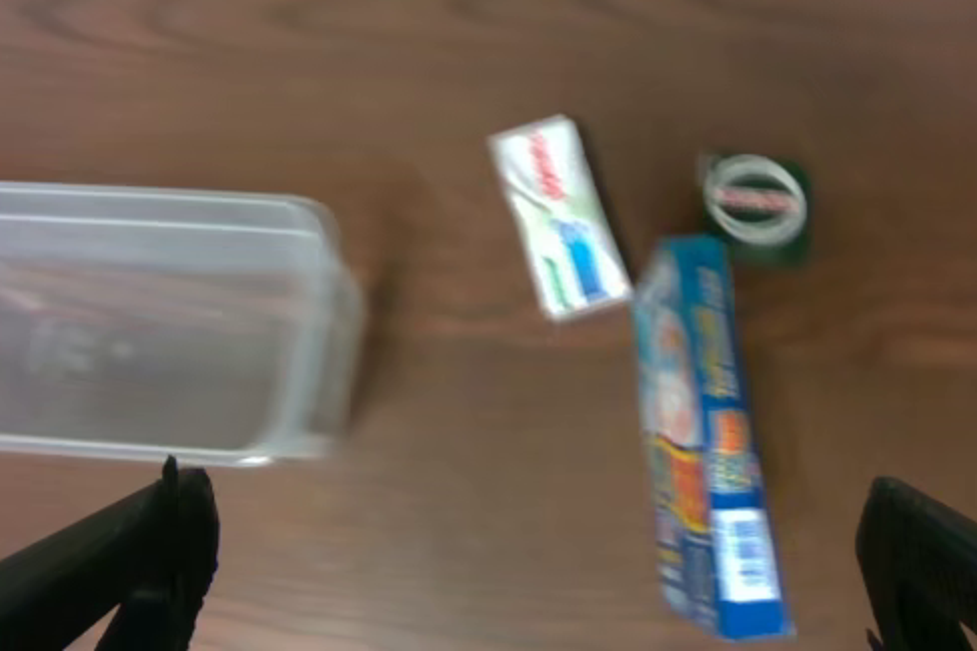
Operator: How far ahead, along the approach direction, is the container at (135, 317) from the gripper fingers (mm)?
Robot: 296 mm
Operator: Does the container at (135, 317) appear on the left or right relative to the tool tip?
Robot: left
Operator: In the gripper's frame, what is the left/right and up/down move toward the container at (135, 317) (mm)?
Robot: left by 261 mm / down by 119 mm
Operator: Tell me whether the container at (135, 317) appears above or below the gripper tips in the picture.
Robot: above
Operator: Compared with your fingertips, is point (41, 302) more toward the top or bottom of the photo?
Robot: top
